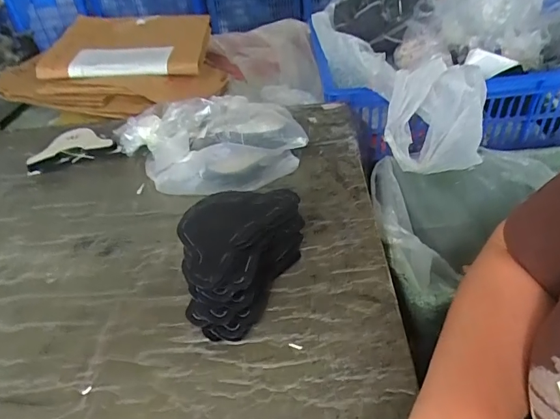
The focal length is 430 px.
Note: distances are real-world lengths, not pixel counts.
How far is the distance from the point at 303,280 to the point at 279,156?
224 mm

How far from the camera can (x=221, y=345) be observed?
1.363 ft

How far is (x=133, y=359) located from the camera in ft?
1.364

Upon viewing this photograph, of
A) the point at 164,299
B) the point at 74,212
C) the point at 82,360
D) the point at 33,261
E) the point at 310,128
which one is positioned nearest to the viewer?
the point at 82,360

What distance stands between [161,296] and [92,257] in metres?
0.123

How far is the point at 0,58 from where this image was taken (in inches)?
38.34

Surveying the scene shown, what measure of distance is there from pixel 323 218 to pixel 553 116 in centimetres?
57.2

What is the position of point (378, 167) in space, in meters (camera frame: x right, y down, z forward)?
(0.176, -0.076, 0.765)

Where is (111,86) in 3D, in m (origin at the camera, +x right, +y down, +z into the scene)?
(-0.329, -0.240, 0.832)

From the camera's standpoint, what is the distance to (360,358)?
0.386 metres

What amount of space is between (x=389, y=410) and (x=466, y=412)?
0.089 metres

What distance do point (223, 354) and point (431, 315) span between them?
0.284 m

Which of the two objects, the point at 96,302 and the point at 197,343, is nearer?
the point at 197,343

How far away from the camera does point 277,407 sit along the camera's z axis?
1.183ft

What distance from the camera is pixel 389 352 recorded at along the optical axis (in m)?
0.387

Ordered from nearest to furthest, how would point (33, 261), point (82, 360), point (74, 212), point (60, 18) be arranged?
point (82, 360)
point (33, 261)
point (74, 212)
point (60, 18)

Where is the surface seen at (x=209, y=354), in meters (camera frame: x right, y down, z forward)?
(-0.068, 0.140, 0.410)

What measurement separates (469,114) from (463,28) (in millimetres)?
338

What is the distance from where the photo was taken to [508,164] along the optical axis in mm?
782

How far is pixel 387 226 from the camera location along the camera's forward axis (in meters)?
0.633

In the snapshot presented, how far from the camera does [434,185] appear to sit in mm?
818

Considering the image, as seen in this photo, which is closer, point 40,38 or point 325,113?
point 325,113

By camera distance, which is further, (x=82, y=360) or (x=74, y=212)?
(x=74, y=212)
